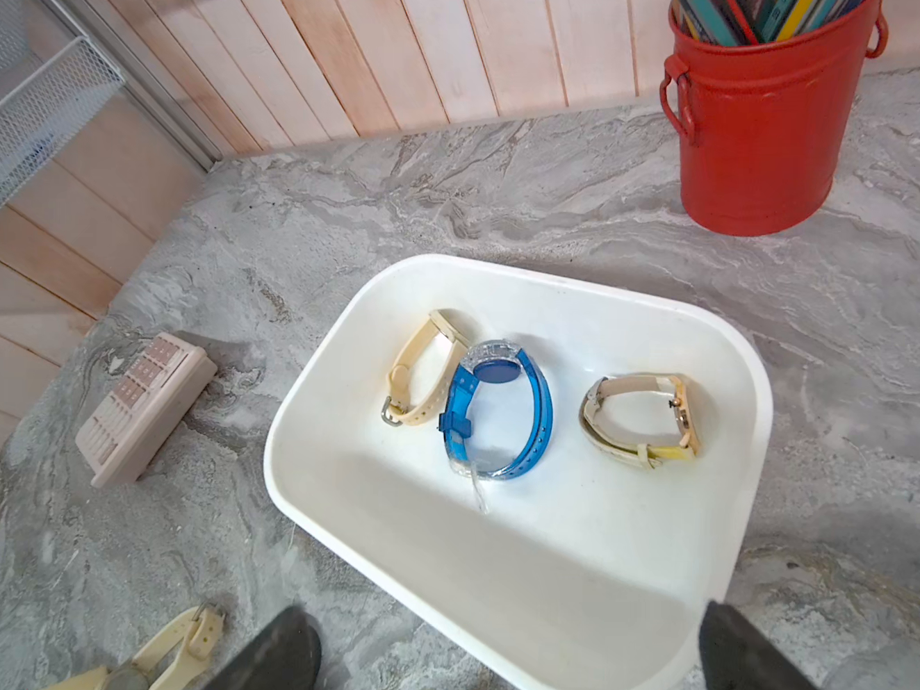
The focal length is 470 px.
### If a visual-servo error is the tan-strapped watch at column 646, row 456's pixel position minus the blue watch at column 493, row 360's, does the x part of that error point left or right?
right

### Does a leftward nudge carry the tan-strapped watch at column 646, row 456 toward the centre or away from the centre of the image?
toward the centre

